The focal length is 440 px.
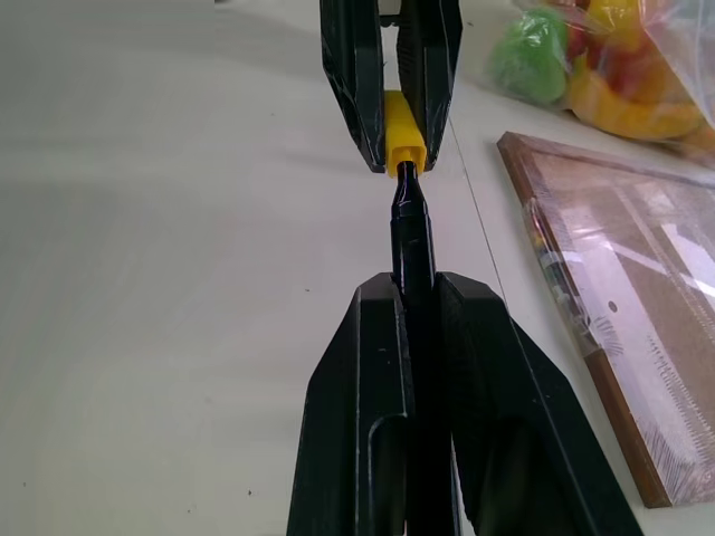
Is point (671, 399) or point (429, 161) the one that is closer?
point (429, 161)

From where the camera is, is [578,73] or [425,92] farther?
[578,73]

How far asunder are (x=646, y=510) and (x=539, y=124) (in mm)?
363

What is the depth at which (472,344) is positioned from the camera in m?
0.07

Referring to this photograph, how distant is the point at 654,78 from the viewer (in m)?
0.43

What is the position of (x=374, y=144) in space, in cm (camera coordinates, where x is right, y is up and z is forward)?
(0.6, 3.3, 12.0)

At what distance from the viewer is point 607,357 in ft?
0.94

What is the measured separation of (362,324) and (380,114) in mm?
69

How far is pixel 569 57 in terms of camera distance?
425mm

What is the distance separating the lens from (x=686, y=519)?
0.25 metres

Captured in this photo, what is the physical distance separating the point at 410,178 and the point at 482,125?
0.35m

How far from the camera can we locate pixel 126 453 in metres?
0.18

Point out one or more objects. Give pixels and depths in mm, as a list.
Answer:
- marker (410,236): 101 mm

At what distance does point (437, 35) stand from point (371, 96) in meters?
0.03

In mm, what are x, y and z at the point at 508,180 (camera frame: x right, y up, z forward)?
(138, 77, 389)

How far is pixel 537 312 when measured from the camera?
0.993ft

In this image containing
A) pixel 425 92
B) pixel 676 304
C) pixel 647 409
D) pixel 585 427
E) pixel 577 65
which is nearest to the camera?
pixel 585 427

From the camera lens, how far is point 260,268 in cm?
25.5
